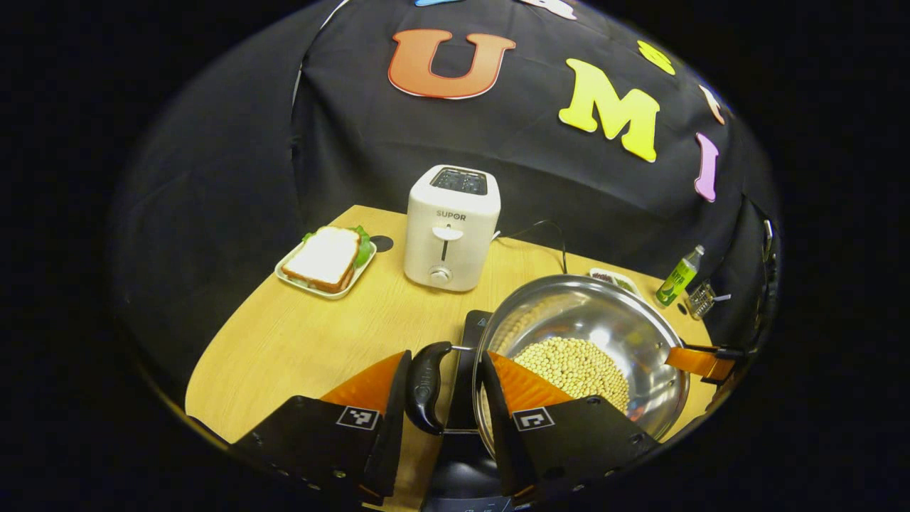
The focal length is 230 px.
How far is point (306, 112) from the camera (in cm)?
37.6
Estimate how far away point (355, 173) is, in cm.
52.3
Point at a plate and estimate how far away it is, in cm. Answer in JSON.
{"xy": [292, 281], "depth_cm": 25.8}
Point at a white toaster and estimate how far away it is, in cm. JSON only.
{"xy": [453, 201], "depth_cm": 25.3}
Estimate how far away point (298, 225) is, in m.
0.53
